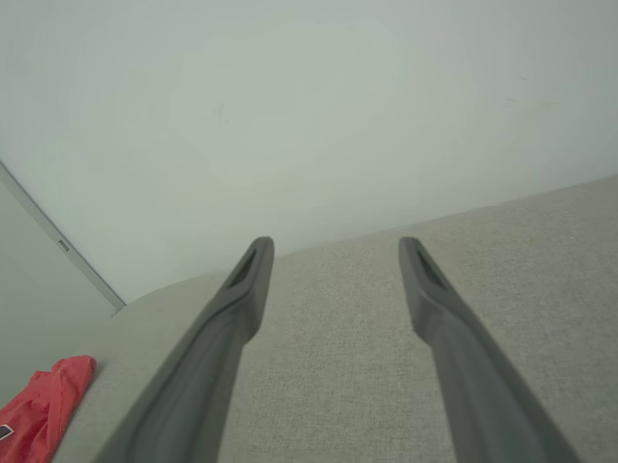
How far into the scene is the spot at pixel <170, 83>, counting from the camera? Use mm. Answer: I'd say 637 mm.
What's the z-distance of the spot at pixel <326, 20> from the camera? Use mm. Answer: The spot at pixel <326, 20> sits about 501 mm away.
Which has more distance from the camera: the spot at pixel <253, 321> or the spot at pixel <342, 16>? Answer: The farther one is the spot at pixel <342, 16>.
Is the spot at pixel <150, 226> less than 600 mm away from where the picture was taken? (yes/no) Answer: No.
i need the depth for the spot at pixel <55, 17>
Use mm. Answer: Approximately 634 mm.
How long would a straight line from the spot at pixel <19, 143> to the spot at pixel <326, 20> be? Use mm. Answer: It's about 875 mm.
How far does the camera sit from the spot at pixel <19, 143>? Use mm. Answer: Somewhere near 854 mm.
